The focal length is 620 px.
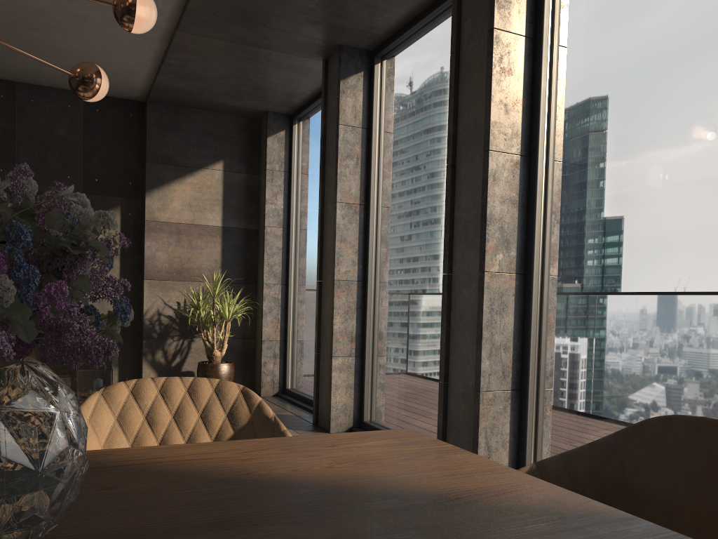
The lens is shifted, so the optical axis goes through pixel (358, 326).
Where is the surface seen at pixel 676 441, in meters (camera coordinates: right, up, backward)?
(0.61, -0.22, -1.19)

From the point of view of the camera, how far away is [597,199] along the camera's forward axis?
9.27ft

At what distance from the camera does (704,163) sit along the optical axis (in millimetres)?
2354

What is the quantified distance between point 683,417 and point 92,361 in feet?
3.58

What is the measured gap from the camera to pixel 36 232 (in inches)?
22.8

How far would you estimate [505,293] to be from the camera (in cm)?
316

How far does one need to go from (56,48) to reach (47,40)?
0.15 meters

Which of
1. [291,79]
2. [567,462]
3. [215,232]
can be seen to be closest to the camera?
[567,462]

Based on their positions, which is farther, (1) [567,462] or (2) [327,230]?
(2) [327,230]

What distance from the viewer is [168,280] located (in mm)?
6451

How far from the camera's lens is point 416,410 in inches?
167

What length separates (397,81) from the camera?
14.9ft

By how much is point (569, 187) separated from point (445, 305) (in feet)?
2.89

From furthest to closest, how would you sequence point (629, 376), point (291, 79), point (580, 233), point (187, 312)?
point (187, 312) → point (291, 79) → point (580, 233) → point (629, 376)

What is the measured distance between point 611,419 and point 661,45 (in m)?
1.57

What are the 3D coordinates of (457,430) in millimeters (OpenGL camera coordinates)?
(532, -562, -3344)

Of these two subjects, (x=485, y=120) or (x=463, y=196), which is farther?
(x=463, y=196)

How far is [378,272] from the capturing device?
4789 millimetres

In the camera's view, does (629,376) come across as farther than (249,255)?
No

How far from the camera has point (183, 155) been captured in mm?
6454

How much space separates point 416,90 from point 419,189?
0.70 meters

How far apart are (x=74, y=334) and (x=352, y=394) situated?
4417mm

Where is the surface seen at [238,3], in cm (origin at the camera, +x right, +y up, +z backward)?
(-81, 216, -415)
